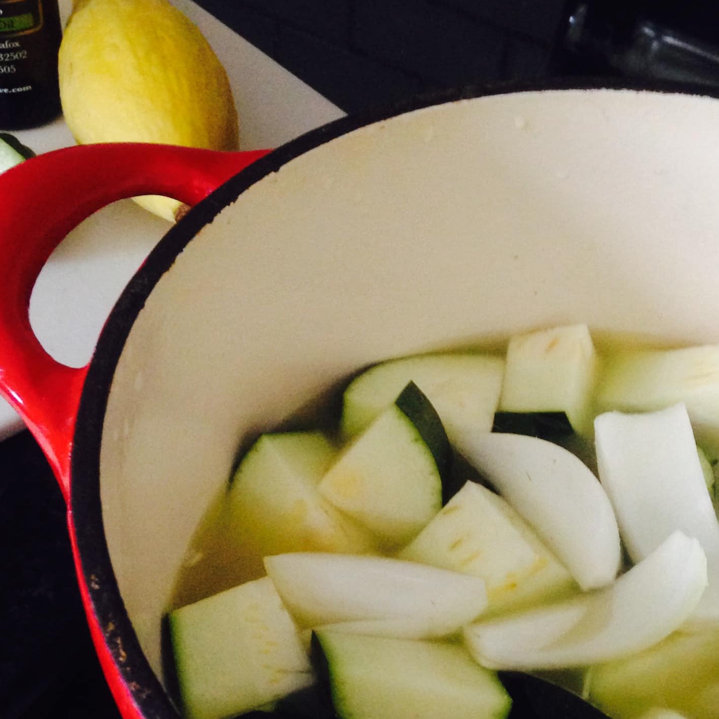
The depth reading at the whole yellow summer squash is 543 mm.
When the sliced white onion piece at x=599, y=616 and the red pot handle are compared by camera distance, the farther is the sliced white onion piece.
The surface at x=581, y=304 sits 534 mm from the camera.
